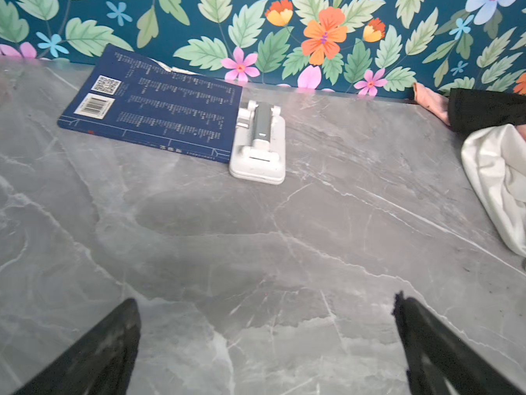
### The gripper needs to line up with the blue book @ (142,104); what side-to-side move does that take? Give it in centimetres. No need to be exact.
About 15cm to the left, I think.

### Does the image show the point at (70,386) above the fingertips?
No.

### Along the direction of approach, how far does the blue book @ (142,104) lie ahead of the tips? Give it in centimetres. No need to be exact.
Looks like 26cm.

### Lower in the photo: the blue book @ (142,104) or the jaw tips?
The jaw tips are lower in the photo.

